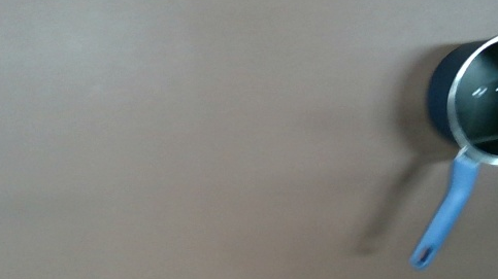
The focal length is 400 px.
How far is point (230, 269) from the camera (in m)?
0.65
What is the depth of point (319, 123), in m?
0.60
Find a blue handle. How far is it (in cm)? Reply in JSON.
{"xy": [465, 168], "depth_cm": 53.9}
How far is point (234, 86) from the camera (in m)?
0.58
